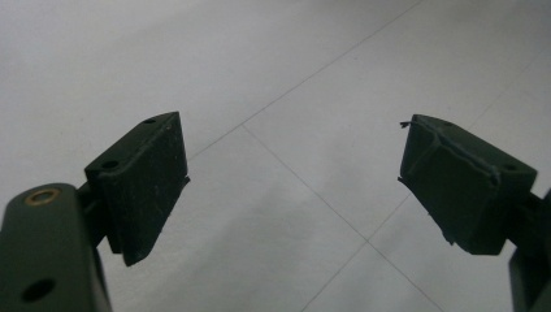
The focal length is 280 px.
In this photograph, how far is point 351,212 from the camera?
0.132 m

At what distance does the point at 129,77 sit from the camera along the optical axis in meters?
0.187

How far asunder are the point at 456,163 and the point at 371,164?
7.0 cm

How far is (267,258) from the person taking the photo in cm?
12.2

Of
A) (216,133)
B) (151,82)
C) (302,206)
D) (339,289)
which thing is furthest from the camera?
(151,82)

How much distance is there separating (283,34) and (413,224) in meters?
0.155

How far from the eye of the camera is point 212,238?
127 mm

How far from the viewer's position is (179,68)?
0.191 meters

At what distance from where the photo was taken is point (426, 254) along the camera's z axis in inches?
4.78

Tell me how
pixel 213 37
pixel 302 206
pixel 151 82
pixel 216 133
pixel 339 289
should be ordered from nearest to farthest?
pixel 339 289 → pixel 302 206 → pixel 216 133 → pixel 151 82 → pixel 213 37

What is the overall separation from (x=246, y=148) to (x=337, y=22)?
131 millimetres

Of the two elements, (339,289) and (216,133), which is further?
(216,133)

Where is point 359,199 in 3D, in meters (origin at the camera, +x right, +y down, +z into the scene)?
(0.041, 0.021, 0.136)

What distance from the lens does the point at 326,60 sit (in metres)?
0.190

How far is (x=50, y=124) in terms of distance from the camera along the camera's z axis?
0.166 metres

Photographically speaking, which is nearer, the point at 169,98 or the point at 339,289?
the point at 339,289

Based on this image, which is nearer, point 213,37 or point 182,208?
point 182,208

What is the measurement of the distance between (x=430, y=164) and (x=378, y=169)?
0.195 ft

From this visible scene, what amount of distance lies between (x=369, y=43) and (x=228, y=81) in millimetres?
104

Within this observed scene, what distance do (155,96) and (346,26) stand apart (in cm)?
14.6

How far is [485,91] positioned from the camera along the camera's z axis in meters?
0.171

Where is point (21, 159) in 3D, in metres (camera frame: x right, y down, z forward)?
(-0.138, 0.002, 0.153)

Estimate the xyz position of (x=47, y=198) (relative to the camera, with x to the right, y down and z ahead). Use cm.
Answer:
(-5.3, 1.0, 6.5)
